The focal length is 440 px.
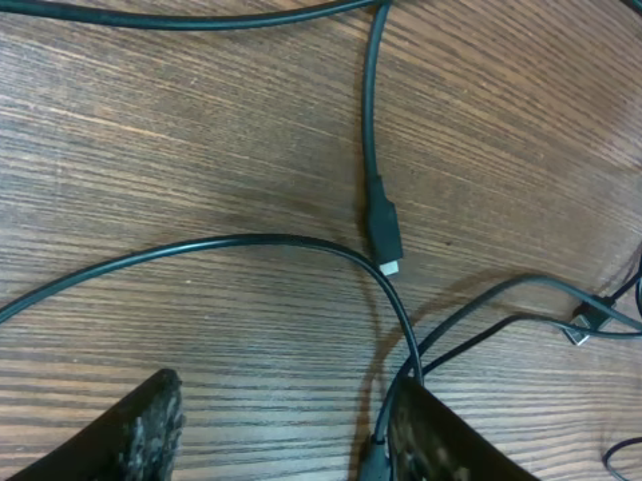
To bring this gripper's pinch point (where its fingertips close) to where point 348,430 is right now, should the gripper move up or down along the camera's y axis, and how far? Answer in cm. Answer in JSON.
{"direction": "down", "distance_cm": 5.3}

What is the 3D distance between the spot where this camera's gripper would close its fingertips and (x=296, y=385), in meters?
0.08

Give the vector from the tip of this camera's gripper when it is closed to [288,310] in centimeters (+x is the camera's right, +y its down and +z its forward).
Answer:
(-0.5, -0.8, 6.8)

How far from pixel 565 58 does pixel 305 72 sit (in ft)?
0.41

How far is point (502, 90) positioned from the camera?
18.1 centimetres

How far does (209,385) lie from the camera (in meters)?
0.16

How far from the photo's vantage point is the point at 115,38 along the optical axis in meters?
0.11

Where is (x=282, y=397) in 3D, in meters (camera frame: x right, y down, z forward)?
(-0.016, 0.063, 0.174)

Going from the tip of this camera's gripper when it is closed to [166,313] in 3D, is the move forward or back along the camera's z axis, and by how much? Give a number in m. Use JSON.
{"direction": "forward", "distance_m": 0.046}

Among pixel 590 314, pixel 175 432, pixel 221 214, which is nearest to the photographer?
pixel 175 432

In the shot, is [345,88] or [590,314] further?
[590,314]

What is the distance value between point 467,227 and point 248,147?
107 mm

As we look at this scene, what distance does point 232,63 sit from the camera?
128 mm

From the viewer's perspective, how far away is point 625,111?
0.729 ft

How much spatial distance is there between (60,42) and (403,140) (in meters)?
0.11

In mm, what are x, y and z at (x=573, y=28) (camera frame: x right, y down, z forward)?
(106, -89, 189)

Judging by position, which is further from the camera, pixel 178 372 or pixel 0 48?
pixel 178 372

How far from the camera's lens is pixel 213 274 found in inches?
5.68

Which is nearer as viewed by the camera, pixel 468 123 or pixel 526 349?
pixel 468 123

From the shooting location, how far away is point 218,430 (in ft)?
0.54

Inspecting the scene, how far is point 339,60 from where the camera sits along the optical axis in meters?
0.14

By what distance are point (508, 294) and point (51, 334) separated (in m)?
0.20

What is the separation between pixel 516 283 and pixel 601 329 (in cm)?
9.4

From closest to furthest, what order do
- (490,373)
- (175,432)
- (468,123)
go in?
1. (175,432)
2. (468,123)
3. (490,373)

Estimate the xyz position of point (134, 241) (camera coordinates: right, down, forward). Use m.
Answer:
(-0.057, 0.000, 0.129)

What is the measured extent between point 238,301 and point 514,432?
0.672ft

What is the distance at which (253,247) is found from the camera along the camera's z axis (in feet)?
0.49
